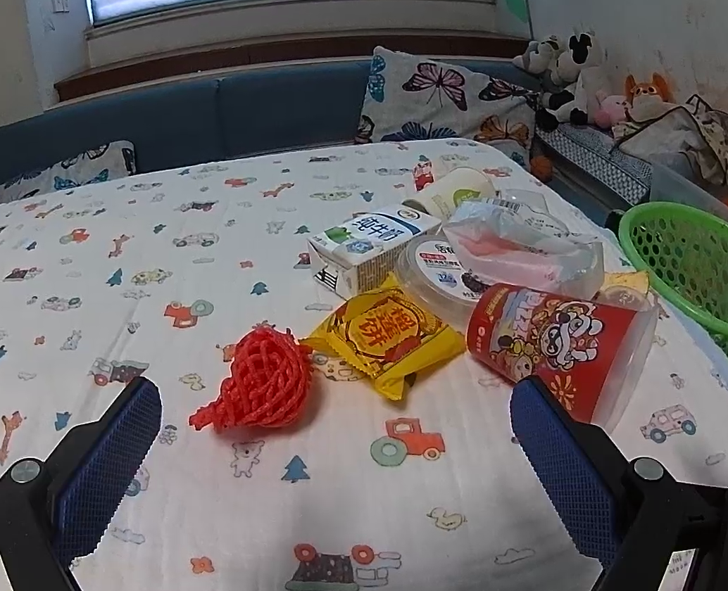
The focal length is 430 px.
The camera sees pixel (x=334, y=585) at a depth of 18.1 cm.
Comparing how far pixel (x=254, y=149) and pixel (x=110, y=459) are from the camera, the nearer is pixel (x=110, y=459).
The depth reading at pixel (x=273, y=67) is 131.2 cm.
